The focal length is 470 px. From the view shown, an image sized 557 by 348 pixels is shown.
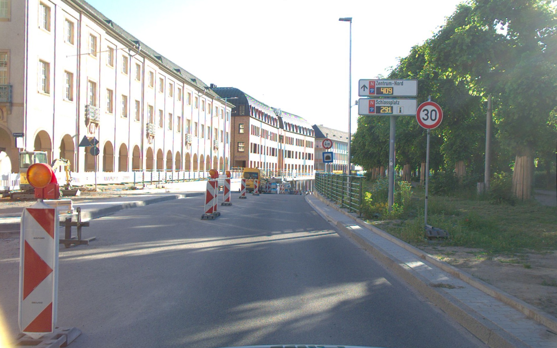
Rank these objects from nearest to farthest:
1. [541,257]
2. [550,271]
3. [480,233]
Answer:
[550,271]
[541,257]
[480,233]

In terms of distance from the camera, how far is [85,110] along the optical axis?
121 ft

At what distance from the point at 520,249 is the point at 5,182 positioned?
2759 cm

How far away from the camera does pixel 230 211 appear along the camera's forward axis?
1786 centimetres

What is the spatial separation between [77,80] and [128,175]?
11633 mm

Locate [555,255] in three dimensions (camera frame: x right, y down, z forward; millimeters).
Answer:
(4829, 1413, 8288)

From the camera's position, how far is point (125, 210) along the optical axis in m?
17.2

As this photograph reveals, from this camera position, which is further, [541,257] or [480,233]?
[480,233]

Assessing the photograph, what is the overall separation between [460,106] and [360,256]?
18367mm

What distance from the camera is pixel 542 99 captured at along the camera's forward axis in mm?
16901

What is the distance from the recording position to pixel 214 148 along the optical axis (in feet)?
260

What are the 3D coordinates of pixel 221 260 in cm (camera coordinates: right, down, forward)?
(-106, 147, 808)

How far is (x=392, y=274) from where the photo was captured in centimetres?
735

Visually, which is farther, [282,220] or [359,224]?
[282,220]

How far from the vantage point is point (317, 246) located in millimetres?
10005

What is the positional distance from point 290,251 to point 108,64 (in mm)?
37634

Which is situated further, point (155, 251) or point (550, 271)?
point (155, 251)

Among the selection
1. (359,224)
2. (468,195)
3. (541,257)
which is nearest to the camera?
(541,257)

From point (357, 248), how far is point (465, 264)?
9.31 ft

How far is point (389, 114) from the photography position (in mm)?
14488

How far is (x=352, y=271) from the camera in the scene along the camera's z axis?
7484 millimetres

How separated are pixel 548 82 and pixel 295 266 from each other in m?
12.8

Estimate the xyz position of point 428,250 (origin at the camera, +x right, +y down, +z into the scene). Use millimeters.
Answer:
(2627, 1367, 8477)
